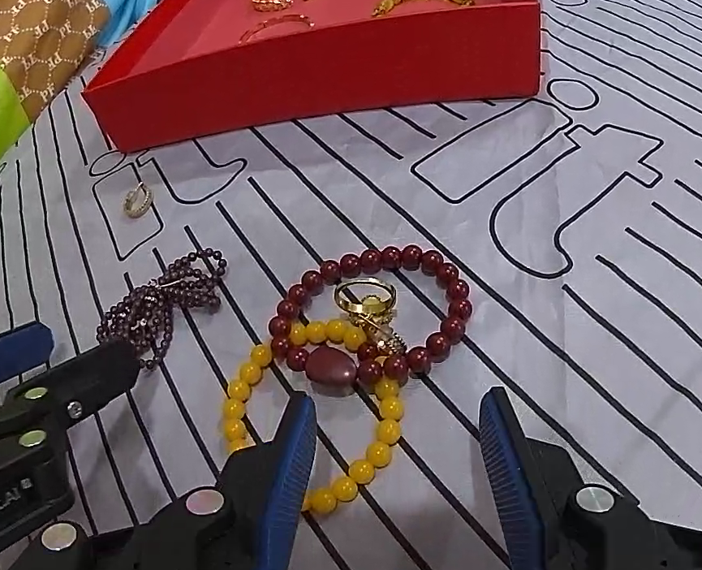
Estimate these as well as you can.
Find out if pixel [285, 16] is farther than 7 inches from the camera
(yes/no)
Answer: yes
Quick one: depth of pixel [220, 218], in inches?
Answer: 8.6
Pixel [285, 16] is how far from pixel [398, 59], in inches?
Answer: 6.5
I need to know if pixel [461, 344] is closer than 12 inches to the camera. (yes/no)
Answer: yes
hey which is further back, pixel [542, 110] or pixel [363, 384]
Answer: pixel [542, 110]
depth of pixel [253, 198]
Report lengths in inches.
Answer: 8.7
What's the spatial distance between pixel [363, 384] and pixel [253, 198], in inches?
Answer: 4.1
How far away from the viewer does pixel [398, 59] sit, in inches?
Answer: 8.2
